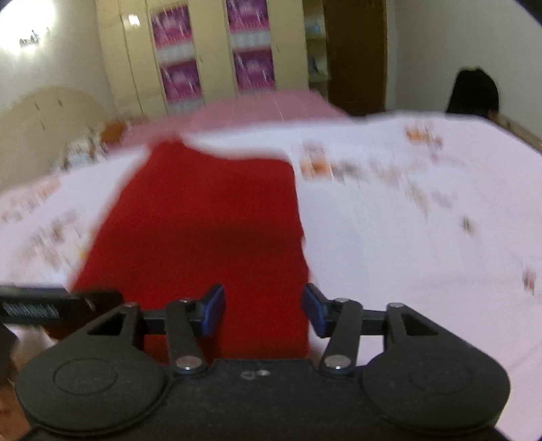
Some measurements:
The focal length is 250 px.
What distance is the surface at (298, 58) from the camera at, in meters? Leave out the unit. 2.029
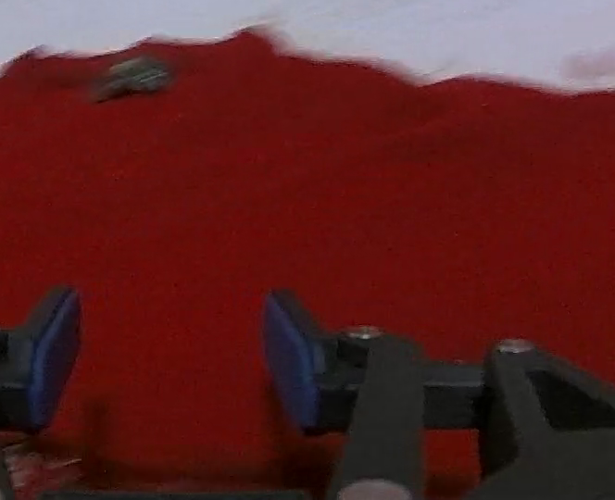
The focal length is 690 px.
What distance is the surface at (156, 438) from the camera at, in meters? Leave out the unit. 0.165
